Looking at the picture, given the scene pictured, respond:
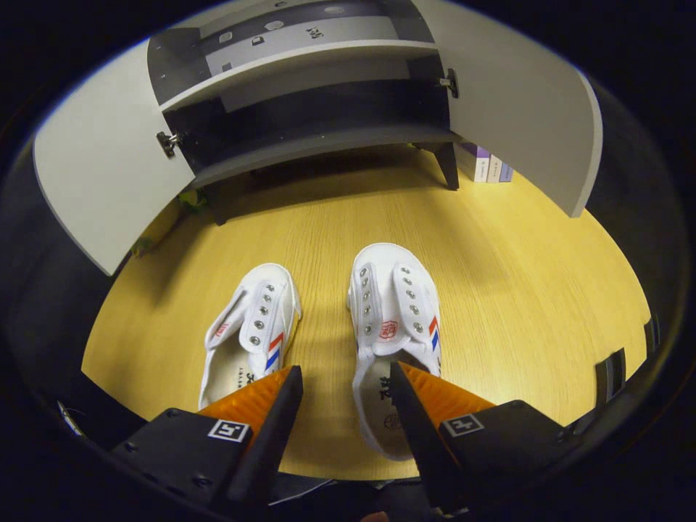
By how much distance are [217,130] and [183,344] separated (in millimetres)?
539

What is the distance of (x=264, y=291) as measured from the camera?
0.217 meters

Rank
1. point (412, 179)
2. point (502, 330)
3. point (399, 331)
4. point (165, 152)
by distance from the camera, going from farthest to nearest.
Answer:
point (412, 179)
point (165, 152)
point (502, 330)
point (399, 331)

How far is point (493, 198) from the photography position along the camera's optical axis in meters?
0.353

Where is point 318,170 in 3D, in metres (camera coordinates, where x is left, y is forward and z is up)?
(0.069, 0.527, 0.253)

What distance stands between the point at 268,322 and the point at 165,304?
0.866 ft

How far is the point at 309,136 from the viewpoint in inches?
14.26

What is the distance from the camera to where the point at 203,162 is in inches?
14.75

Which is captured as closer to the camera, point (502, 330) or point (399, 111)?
point (502, 330)

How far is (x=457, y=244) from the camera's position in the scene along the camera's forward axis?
0.964ft

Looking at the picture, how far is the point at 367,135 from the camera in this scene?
12.15 inches

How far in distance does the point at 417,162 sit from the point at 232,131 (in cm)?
50.0

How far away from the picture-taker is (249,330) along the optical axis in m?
0.182

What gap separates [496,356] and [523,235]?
0.219 meters

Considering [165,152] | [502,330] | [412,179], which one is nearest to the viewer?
[502,330]

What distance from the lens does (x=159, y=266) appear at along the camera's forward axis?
38.4 cm

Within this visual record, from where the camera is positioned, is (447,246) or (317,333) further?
(447,246)

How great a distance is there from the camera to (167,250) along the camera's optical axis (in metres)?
0.419

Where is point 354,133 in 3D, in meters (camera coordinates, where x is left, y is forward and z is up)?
(-0.014, 0.327, 0.236)

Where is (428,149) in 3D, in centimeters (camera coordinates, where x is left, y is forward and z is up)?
(-13.8, 33.4, 21.3)

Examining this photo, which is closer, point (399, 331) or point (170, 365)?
point (399, 331)

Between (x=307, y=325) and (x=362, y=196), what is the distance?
0.281m

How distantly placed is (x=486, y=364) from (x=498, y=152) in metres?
0.255
